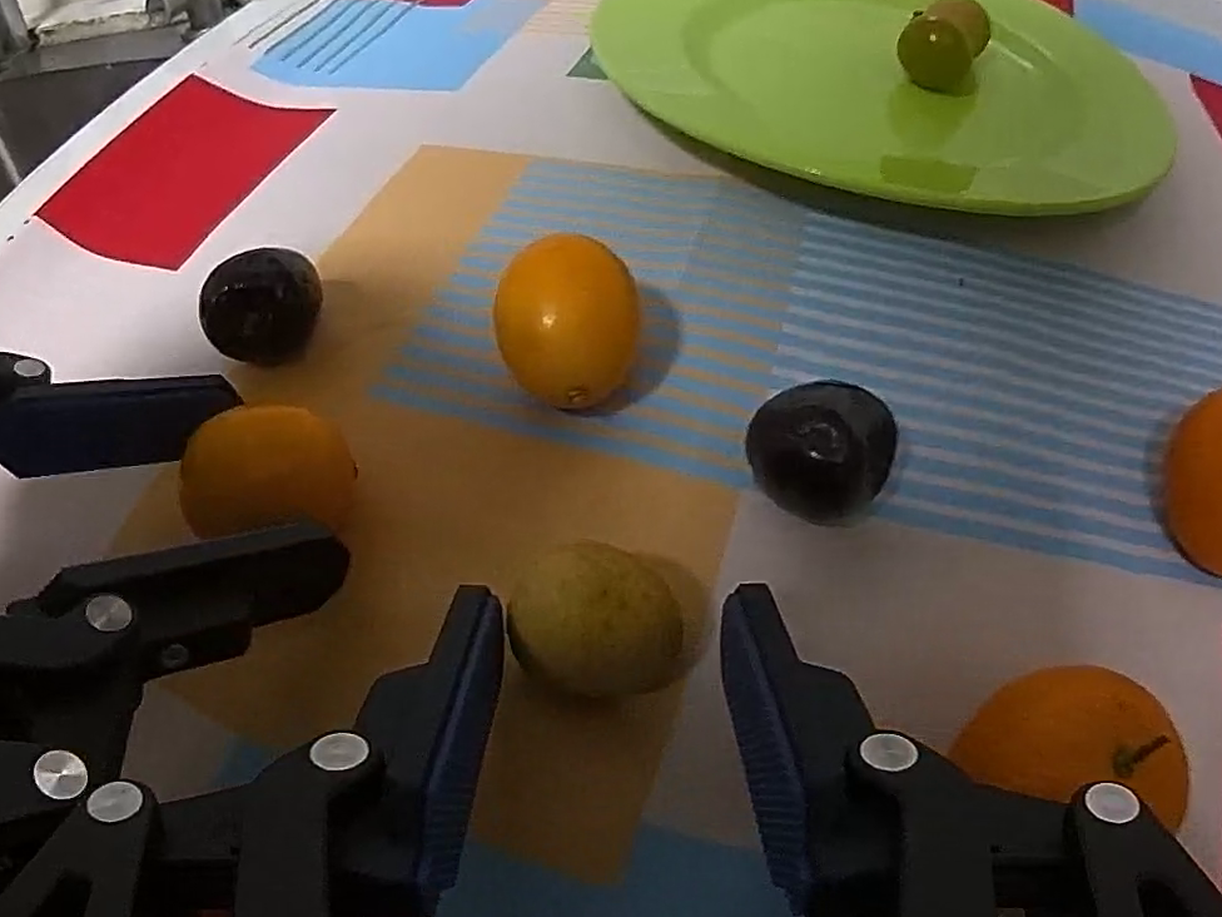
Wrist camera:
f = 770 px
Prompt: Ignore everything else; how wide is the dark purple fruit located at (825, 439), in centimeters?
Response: 2.7 cm, roughly.

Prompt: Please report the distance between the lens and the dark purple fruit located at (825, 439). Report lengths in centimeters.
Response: That's 13.2 cm.

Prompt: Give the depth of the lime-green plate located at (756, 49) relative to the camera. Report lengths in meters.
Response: It's roughly 0.270 m from the lens.

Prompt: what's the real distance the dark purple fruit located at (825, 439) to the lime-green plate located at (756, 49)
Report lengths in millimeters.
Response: About 197 mm apart.

